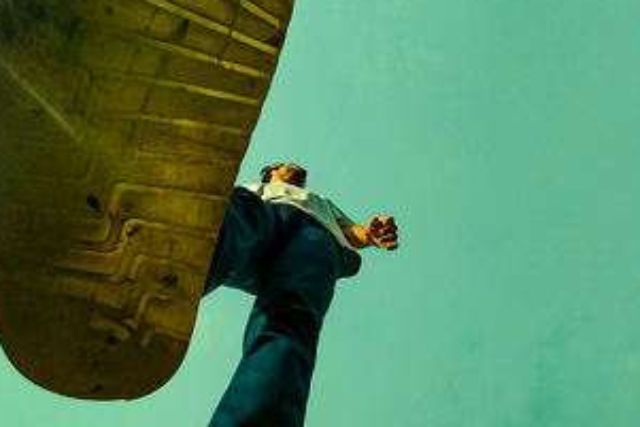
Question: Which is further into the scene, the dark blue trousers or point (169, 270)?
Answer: dark blue trousers

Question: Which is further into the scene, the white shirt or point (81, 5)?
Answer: white shirt

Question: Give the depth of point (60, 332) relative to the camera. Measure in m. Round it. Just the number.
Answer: 1.3

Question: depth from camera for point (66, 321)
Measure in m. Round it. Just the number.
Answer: 1.3

